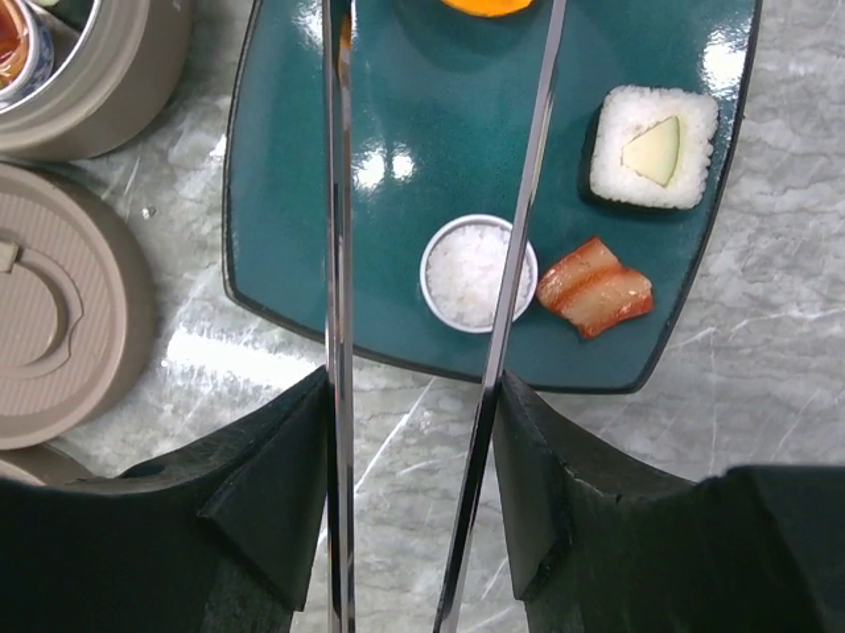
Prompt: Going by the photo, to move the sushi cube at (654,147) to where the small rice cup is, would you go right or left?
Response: left

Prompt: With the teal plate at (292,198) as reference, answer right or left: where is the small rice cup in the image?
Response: right

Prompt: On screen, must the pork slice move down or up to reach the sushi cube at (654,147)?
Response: up

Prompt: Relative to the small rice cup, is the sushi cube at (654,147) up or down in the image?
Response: up

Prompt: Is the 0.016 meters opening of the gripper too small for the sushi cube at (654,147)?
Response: yes

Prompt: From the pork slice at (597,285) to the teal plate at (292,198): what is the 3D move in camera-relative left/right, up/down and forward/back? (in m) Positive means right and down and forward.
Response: (-0.115, -0.033, +0.001)

